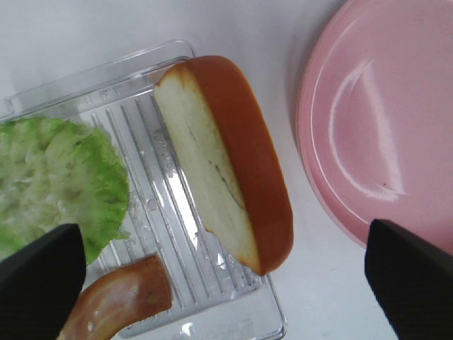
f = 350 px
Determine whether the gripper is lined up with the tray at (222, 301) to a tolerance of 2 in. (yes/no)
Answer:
no
